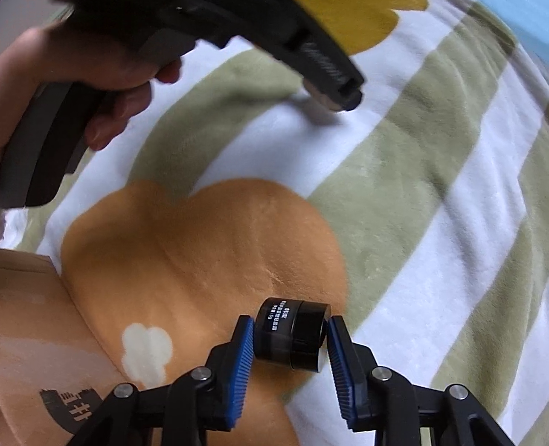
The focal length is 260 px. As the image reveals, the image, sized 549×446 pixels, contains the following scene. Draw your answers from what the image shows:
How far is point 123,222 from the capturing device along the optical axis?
165mm

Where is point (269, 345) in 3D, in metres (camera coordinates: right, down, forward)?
(-0.003, 0.054, 0.107)

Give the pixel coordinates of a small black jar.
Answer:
(294, 334)

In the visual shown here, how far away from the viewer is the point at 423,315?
13.2 centimetres

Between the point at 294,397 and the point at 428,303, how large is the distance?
3.88 inches

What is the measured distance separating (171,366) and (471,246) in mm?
206

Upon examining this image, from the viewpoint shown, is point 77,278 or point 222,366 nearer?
point 222,366

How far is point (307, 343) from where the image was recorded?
102 mm

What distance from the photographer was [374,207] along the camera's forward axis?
156 millimetres

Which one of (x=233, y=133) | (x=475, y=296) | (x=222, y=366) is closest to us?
(x=222, y=366)

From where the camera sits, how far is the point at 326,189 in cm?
16.2

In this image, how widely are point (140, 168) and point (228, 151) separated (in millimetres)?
71

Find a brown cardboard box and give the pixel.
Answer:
(19, 350)

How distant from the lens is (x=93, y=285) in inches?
5.83

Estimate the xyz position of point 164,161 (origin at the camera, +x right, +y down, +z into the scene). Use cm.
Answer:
(-8.2, -4.7, 18.0)

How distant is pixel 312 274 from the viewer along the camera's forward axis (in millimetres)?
143

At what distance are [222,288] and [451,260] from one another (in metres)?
0.14

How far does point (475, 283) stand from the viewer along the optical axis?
13.1cm

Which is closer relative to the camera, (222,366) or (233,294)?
(222,366)

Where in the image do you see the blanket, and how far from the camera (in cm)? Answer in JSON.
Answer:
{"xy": [203, 265], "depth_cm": 15.0}
